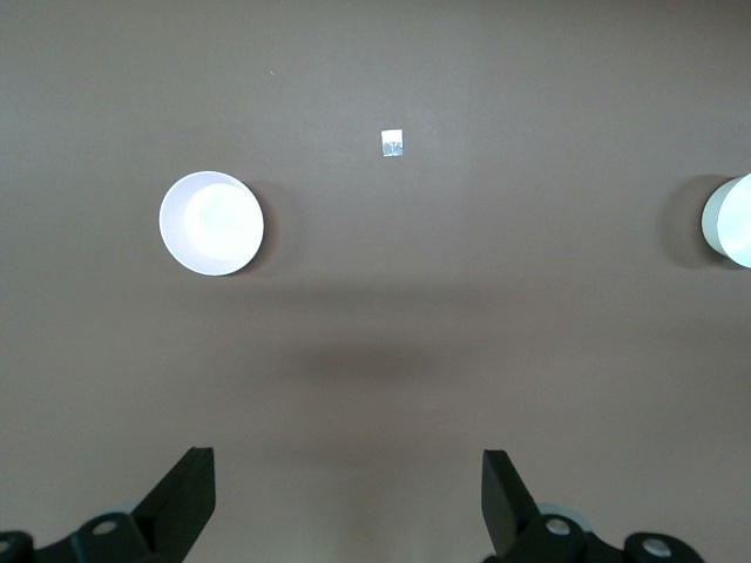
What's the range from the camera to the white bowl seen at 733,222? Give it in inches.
21.4in.
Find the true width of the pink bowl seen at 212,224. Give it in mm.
123mm.
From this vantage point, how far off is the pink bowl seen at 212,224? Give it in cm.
56.2cm.
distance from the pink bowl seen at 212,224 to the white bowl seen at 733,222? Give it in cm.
63.3cm.
